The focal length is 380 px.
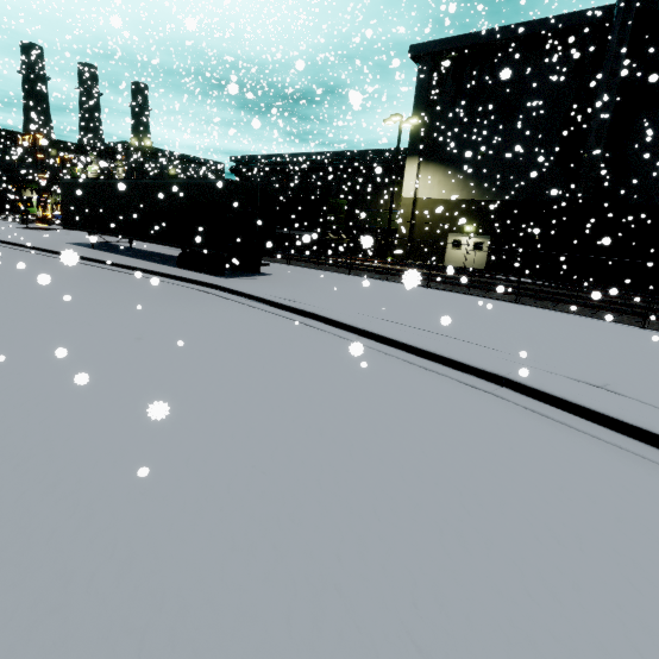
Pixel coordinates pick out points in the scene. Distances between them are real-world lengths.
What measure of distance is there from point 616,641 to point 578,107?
95.5 feet

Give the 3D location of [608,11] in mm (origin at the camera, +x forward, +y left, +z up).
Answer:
(21386, -15776, 18084)

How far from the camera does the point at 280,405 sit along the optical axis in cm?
552

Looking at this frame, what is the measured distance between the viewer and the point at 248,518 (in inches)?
135

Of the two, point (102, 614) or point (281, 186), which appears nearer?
point (102, 614)

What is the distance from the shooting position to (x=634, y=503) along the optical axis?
417 cm

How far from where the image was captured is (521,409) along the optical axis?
6141 mm

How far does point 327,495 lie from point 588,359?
276 inches

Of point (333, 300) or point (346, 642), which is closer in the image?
point (346, 642)

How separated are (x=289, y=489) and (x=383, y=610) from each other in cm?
138

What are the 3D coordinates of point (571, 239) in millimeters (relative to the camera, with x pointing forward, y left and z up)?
(25297, -15771, 5930)

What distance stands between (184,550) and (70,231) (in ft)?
134

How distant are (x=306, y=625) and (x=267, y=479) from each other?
4.84 feet

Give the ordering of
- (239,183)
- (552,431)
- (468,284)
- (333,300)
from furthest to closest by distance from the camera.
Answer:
(468,284) > (239,183) > (333,300) > (552,431)

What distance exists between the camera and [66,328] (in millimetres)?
7945

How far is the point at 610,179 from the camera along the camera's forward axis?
23.6 m

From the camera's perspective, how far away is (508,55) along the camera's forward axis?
25100 mm

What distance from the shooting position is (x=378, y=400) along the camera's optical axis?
5953mm

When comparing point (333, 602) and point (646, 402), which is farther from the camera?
point (646, 402)

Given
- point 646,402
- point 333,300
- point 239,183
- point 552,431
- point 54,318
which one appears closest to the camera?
point 552,431

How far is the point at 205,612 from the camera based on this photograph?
261 centimetres

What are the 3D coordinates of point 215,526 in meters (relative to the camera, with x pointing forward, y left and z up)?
(3.29, 0.98, -1.67)

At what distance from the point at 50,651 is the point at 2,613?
476 mm
